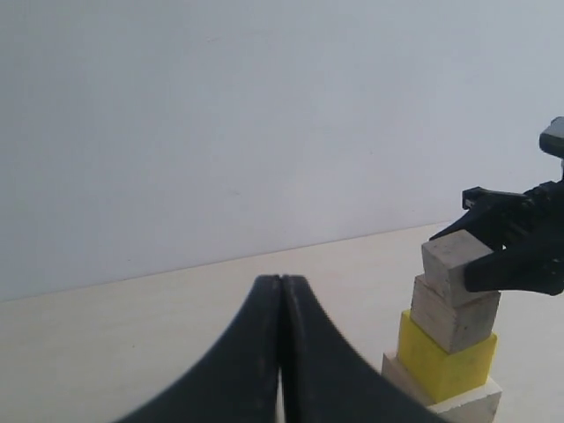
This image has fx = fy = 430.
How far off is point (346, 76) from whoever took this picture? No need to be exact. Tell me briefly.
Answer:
64 cm, roughly.
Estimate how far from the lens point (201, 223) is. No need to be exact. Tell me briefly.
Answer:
Close to 68 cm.
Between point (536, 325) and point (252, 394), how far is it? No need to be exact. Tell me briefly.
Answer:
Around 64 cm.
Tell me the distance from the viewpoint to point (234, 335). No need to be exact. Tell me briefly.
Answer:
Roughly 8 cm from the viewpoint.
